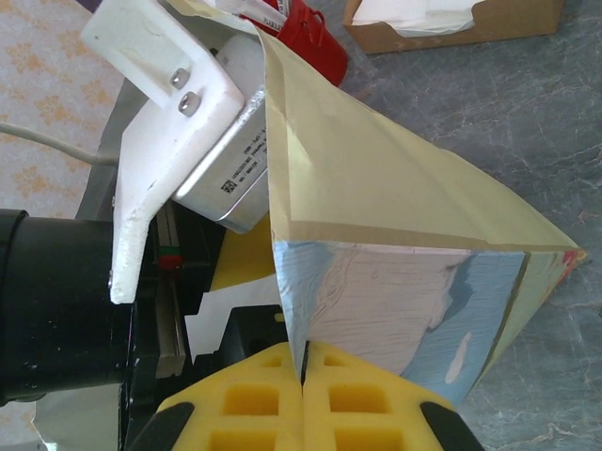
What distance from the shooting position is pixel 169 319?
0.108m

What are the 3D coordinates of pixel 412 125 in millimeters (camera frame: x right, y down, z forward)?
(117, -105, 398)

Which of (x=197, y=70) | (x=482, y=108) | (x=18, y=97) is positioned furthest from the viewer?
(x=18, y=97)

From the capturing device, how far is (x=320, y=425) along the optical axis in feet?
0.191

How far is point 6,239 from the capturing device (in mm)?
106

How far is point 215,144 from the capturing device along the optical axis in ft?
0.296

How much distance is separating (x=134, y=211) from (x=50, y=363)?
5.4 centimetres

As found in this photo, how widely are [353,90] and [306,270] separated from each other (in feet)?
1.390

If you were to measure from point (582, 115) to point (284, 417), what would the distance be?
359 mm

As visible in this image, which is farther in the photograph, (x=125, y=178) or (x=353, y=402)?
(x=125, y=178)

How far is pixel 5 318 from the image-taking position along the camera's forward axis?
9.9 centimetres

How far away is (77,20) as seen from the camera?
72.3 centimetres

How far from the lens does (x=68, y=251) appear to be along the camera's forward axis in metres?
0.112

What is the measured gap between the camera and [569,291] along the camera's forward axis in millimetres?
281

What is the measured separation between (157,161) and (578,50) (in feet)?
1.242

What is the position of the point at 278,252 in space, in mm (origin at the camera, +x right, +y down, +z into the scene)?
(-5, 6, 73)
